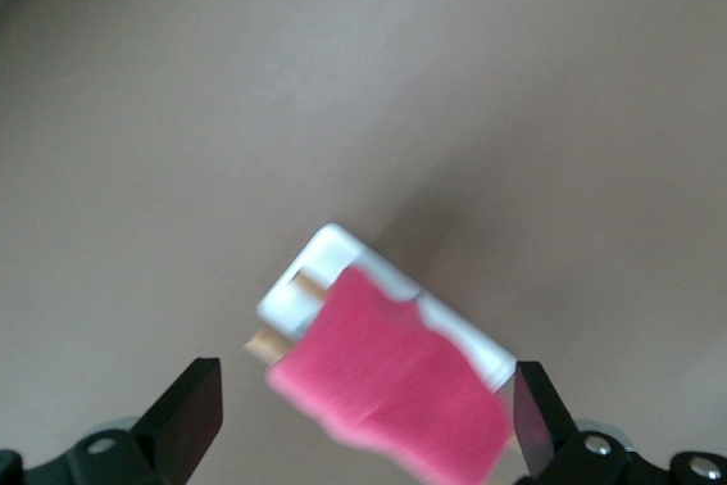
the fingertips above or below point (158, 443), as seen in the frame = above
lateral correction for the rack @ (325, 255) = left
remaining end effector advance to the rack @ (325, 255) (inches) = 12
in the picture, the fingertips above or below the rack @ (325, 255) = below
